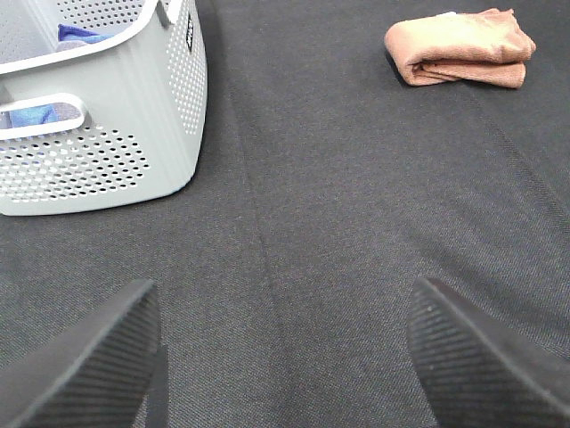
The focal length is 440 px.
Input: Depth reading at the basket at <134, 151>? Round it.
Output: 17 in
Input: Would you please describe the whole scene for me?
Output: A light grey perforated plastic basket with some blue fabric inside stands at the upper left on a dark cloth-like surface. A folded orange-brown cloth lies at the upper right. Two dark, blurry gripper fingers reach in from the bottom corners, with nothing held between them.
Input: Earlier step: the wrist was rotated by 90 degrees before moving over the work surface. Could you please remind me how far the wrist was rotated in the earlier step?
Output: The wrist was rotated by 90 degrees.
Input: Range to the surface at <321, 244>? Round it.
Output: 17 in
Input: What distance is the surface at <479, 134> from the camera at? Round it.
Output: 19 in
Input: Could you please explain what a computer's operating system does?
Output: An operating system manages a computer's hardware and lets other programs run on it.
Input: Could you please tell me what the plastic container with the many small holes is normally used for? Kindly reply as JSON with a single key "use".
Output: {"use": "holding and carrying items such as laundry"}
